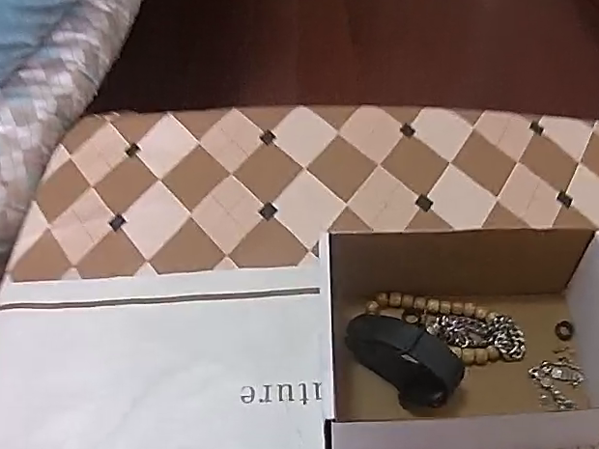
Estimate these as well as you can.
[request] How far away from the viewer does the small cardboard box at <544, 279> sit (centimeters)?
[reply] 39 cm
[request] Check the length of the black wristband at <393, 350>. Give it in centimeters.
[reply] 7 cm
